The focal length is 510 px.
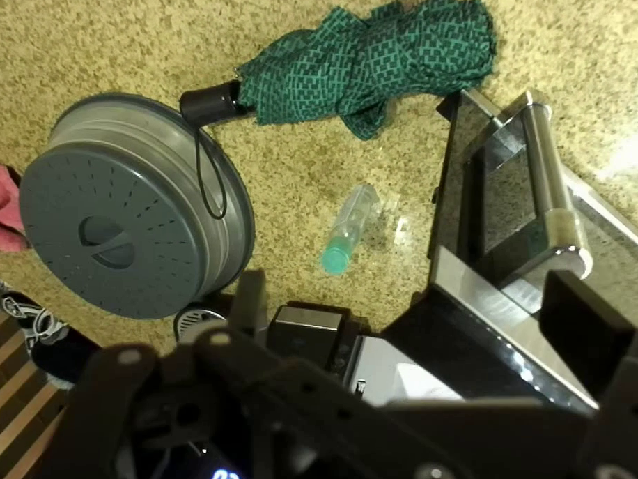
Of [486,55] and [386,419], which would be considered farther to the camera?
[486,55]

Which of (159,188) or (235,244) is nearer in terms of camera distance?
(159,188)

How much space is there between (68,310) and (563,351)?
0.746 meters

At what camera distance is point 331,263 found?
1.378 feet

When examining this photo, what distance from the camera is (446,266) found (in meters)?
0.199

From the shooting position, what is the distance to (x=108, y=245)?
52.6cm

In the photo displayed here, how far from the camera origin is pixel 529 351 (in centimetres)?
19.3

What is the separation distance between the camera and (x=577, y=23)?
38.3 cm

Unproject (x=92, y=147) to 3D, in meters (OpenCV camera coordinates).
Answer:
(-0.211, -0.086, 0.474)

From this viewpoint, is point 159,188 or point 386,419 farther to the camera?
point 159,188

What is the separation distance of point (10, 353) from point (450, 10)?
1141 mm

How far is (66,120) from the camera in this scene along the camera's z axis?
53.5 centimetres

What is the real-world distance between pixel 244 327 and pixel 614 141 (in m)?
0.405

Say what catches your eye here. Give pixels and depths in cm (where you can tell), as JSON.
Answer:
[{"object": "round grey plastic cover", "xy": [142, 213], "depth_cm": 49.2}, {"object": "clear plastic bottle", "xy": [351, 226]}, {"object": "folded green patterned fabric umbrella", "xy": [365, 63], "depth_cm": 38.4}]

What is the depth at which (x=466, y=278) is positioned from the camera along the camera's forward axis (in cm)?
20.2

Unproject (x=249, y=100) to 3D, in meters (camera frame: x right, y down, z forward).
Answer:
(-0.059, -0.117, 0.427)

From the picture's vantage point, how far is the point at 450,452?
0.277 ft

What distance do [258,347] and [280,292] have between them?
1.644 feet
